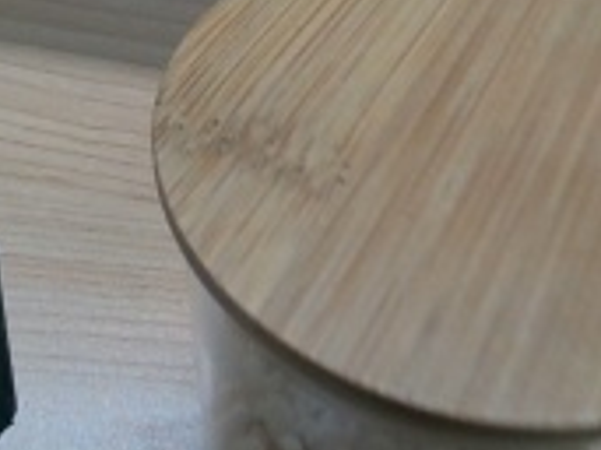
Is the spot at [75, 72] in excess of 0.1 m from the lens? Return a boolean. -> true
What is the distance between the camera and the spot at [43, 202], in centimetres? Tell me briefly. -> In camera coordinates, the spot at [43, 202] has a depth of 18.7 cm.
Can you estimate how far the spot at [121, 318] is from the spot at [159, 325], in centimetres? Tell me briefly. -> The spot at [159, 325] and the spot at [121, 318] sit about 0.9 cm from each other.
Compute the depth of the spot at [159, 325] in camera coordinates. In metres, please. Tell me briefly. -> The spot at [159, 325] is at a depth of 0.168 m.
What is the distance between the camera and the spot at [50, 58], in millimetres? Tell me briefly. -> From the viewpoint of this photo, the spot at [50, 58] is 219 mm away.
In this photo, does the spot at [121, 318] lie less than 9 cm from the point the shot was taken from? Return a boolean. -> false
